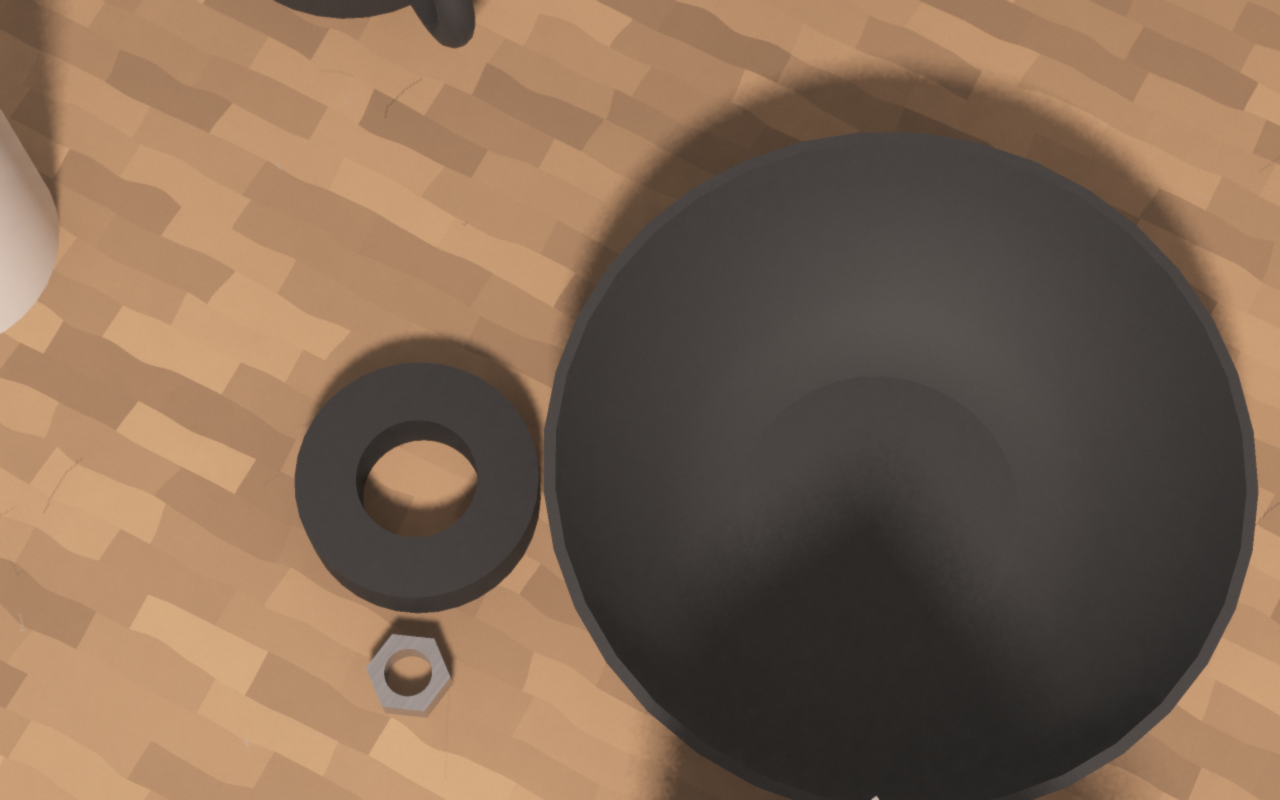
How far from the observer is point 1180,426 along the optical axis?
0.609m

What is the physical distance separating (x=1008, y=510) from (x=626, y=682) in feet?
0.417

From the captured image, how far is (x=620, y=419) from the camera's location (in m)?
0.615

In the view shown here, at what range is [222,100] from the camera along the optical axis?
2.202 feet

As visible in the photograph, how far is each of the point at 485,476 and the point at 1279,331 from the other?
0.225m

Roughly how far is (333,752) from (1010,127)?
259mm

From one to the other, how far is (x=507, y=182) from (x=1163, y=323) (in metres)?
0.187

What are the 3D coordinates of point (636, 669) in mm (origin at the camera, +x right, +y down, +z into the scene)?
(-1, 66, 575)

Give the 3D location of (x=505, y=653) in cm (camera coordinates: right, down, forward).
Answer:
(-3.6, 6.7, 62.4)

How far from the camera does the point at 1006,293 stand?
63.5 centimetres

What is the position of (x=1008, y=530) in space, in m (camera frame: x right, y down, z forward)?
(0.099, 0.035, 0.631)

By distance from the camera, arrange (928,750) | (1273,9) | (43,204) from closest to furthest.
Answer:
(928,750), (43,204), (1273,9)

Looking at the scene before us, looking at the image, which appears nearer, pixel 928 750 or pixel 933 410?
pixel 928 750

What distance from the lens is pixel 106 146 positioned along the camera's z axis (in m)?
0.666

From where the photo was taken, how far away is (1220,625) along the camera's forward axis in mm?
575

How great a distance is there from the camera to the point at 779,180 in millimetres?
616

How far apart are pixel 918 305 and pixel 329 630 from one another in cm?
18.2

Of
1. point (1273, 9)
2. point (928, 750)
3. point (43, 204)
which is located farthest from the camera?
point (1273, 9)

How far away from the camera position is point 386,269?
2.152 feet

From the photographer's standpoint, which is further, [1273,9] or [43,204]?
[1273,9]

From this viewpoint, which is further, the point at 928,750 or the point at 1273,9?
the point at 1273,9

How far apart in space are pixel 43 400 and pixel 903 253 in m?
0.239

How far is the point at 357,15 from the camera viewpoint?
0.678m
